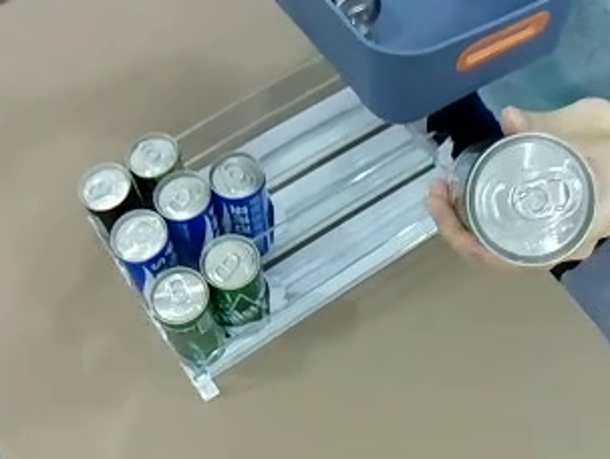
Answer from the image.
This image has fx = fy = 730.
Let me know the depth of the spot at (180, 443). (in inches)
27.0
Say the depth of the spot at (381, 15). (in inches)
22.8
Can you tell how much farther the camera is from the spot at (309, 246) than from the spot at (391, 455) (inches)?
4.0
Say the depth of the spot at (103, 19). (in inches)
37.5
